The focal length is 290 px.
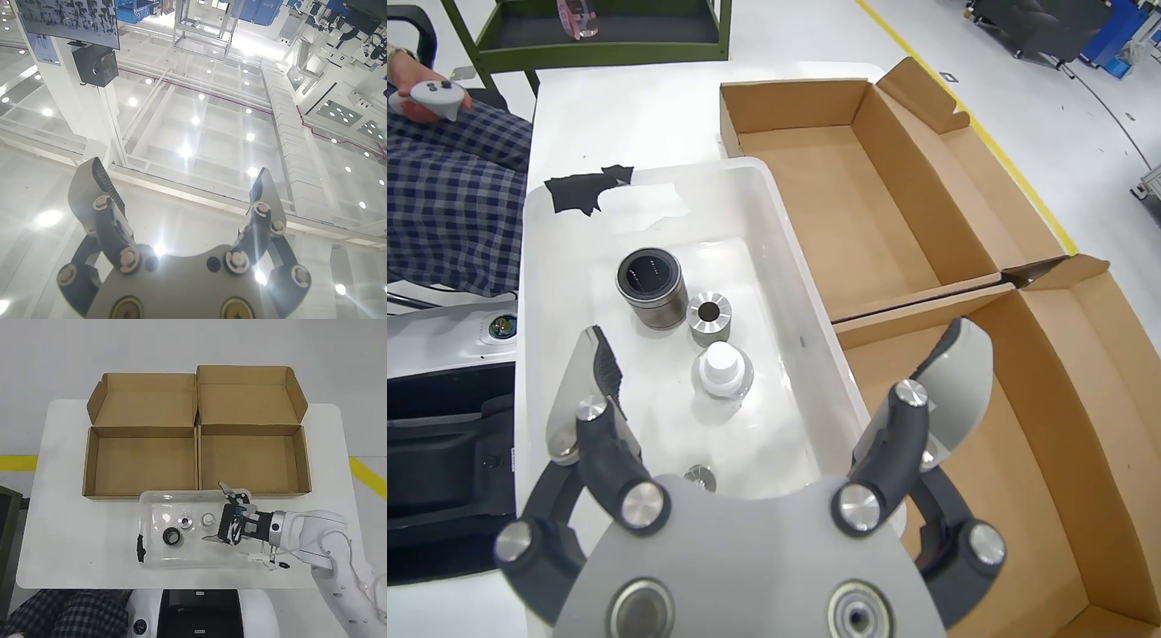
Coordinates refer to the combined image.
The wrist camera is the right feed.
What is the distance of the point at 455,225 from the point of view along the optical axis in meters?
0.368

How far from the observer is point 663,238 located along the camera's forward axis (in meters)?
0.302

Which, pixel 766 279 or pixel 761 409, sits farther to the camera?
pixel 766 279

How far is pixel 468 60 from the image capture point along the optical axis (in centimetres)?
126.1

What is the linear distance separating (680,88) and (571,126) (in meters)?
0.168

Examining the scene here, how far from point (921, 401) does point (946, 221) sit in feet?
1.008

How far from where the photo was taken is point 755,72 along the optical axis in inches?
18.16

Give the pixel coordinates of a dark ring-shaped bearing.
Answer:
[652,286]

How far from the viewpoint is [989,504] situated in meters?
0.244

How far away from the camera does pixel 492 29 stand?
0.673 metres

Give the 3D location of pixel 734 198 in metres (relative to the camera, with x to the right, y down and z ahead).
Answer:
(-0.030, -0.104, 0.282)

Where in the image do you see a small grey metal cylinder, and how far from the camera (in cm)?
[708, 317], 24.2 cm

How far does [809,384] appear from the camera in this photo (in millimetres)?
244

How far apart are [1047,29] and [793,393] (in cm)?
339.0

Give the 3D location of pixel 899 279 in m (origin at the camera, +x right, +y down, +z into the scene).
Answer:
(0.157, -0.029, 0.330)

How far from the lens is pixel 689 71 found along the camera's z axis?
0.447 metres

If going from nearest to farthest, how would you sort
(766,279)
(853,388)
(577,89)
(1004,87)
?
(853,388) < (766,279) < (577,89) < (1004,87)

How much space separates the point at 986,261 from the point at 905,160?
0.160 m

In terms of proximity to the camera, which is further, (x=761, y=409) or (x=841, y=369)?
(x=761, y=409)
